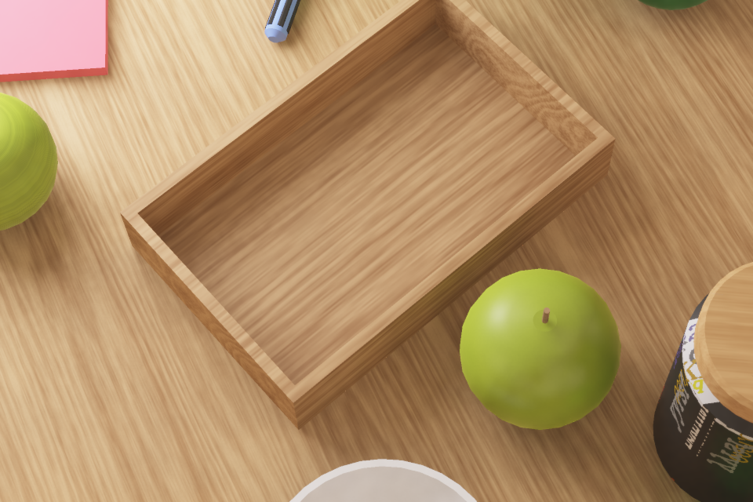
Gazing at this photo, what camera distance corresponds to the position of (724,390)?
58.5 centimetres

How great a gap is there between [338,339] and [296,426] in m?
0.043

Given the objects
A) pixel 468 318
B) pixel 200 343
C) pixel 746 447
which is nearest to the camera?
pixel 746 447

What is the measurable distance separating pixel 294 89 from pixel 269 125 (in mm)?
20

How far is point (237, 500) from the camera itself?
687 mm

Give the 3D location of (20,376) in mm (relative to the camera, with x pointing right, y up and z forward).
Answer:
(-153, -54, 713)

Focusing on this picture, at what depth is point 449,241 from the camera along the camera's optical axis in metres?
0.732

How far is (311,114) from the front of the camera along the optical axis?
2.484 feet

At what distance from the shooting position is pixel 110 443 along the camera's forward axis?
69.9cm

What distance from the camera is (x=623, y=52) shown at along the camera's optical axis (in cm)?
77.5

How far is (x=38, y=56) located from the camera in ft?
2.536

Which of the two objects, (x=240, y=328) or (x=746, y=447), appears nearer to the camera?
(x=746, y=447)

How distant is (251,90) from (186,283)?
11.9 centimetres

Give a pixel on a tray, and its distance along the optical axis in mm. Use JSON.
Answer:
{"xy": [367, 198], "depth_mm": 742}

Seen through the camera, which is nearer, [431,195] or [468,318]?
[468,318]

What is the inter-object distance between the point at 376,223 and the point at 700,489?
183mm

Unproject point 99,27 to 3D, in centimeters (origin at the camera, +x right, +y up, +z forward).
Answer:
(-13.0, 10.5, 77.9)

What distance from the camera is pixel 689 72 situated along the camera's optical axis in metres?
0.769
